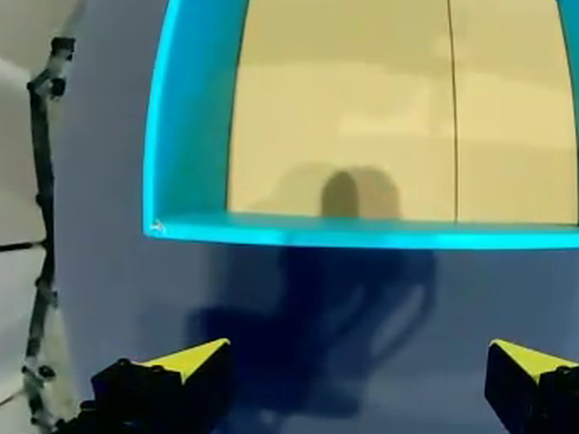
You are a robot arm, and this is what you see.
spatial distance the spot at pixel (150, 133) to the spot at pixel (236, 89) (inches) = 6.1
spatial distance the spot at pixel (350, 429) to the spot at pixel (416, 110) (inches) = 13.0
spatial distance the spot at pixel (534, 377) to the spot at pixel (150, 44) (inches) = 16.9
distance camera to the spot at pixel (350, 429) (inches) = 12.7
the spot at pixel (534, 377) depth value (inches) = 2.6
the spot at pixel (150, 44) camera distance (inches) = 13.8
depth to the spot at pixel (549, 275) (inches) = 11.4
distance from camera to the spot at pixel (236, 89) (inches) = 12.9
